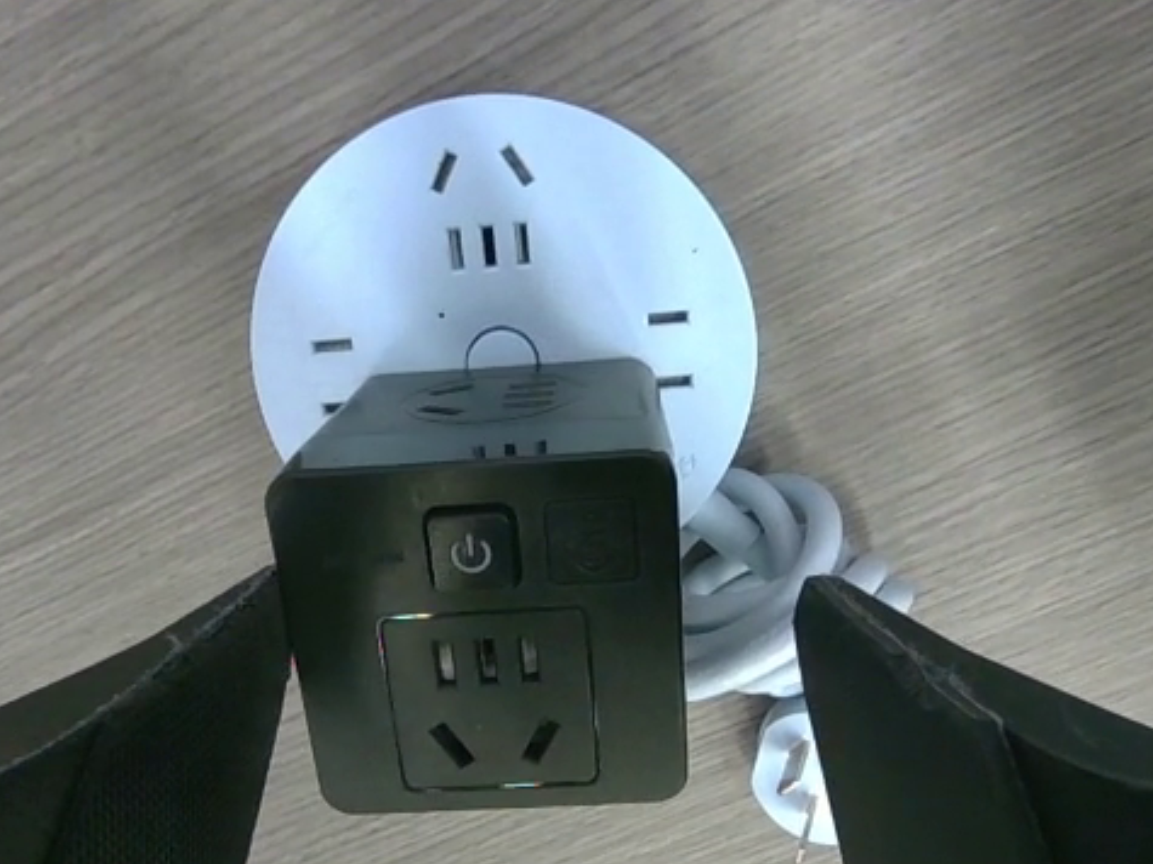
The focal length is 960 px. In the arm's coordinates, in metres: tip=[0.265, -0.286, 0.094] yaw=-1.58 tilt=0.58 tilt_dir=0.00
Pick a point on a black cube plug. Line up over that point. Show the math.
Black cube plug: pixel (484, 590)
Going straight down, the gripper lands at: (553, 590)
Offset right in the image ≈ -0.009 m
Offset up in the image ≈ 0.006 m
Image right, in the arm's axes = (cos(yaw), sin(yaw)) = (cos(-1.58), sin(-1.58)) = (-0.009, -1.000)
Image up, in the arm's axes = (-sin(yaw), cos(yaw)) = (1.000, -0.009)
Move = offset right × image right + offset up × image up = -0.009 × (-0.009, -1.000) + 0.006 × (1.000, -0.009) = (0.006, 0.009) m
Target = tip + move = (0.265, -0.286) + (0.006, 0.009) = (0.271, -0.277) m
Distance to move = √(0.006² + 0.009²) = 0.011 m
Lined up before the move (within 0.02 m)? 0.011 < 0.02, so yes
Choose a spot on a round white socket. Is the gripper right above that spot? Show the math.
Round white socket: pixel (501, 224)
Going straight down, the gripper lands at: (553, 590)
Offset right in the image ≈ -0.010 m
Offset up in the image ≈ 0.053 m
Image right, in the arm's axes = (cos(yaw), sin(yaw)) = (cos(-1.58), sin(-1.58)) = (-0.009, -1.000)
Image up, in the arm's axes = (-sin(yaw), cos(yaw)) = (1.000, -0.009)
Move = offset right × image right + offset up × image up = -0.010 × (-0.009, -1.000) + 0.053 × (1.000, -0.009) = (0.053, 0.010) m
Target = tip + move = (0.265, -0.286) + (0.053, 0.010) = (0.318, -0.276) m
Distance to move = √(0.053² + 0.010²) = 0.054 m
Lined up (within 0.02 m)? 0.054 ≥ 0.02, so no
